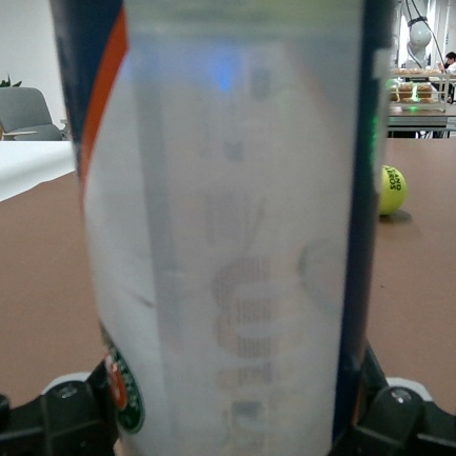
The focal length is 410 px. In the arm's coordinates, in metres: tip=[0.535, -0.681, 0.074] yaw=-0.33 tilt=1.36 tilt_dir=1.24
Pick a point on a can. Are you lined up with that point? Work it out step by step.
Can: pixel (232, 204)
Spot straight below the gripper: below the image
Gap right in the image ≈ 0.004 m
Gap up in the image ≈ -0.063 m, ignoring height (the point only appears above the landing spot because of the viewpoint)
Image right, in the arm's axes = (cos(yaw), sin(yaw)) = (cos(-0.33), sin(-0.33)) = (0.946, -0.324)
Image up, in the arm's axes = (-sin(yaw), cos(yaw)) = (0.324, 0.946)
Move = gap right * image right + gap up * image up = 0.004 * (0.946, -0.324) + (-0.063) * (0.324, 0.946) = (-0.017, -0.061) m
Goal = tip + move = (0.535, -0.681) + (-0.017, -0.061) = (0.518, -0.742) m
Distance to move = sqrt((-0.017)^2 + (-0.061)^2) = 0.063 m
Lined up (within 0.02 m)? 0.063 >= 0.02, so no
